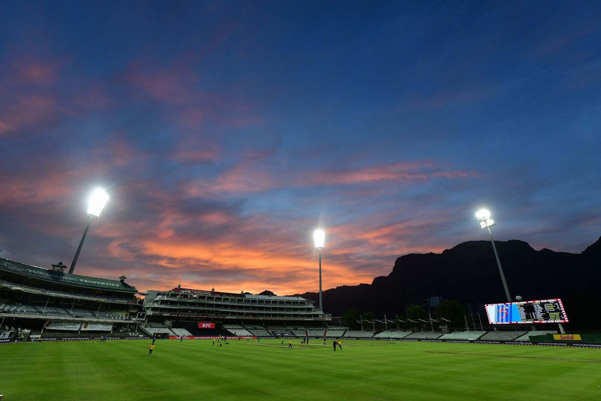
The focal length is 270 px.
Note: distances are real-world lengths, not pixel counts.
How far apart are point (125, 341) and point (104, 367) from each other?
44104 millimetres

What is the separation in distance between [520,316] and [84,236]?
115 meters

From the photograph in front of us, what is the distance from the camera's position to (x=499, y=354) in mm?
35969

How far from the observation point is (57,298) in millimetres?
74938

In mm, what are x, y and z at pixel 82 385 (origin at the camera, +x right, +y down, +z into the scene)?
(-12790, 10810, 15539)

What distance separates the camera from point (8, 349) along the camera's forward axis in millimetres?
33125

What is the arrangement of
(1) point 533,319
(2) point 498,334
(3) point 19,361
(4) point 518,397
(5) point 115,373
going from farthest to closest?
(2) point 498,334
(1) point 533,319
(3) point 19,361
(5) point 115,373
(4) point 518,397

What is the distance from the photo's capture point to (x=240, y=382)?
16.8 metres

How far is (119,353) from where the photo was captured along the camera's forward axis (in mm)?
32531

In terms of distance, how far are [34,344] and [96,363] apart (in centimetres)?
3360

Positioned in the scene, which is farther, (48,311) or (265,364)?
(48,311)

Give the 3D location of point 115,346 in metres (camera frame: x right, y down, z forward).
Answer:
(-30.28, 23.88, 43.38)

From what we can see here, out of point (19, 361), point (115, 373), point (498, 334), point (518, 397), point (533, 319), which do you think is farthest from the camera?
point (498, 334)

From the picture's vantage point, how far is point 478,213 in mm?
78000

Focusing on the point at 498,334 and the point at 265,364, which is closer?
the point at 265,364

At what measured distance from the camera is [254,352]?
124ft

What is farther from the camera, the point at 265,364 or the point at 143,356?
the point at 143,356

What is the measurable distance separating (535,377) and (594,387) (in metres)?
3.70

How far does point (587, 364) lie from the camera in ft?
82.7

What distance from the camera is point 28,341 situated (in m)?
50.4

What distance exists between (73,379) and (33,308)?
71407 mm

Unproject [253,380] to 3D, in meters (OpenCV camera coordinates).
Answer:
(-3.13, 11.89, 17.53)

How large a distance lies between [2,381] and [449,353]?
45.5 m
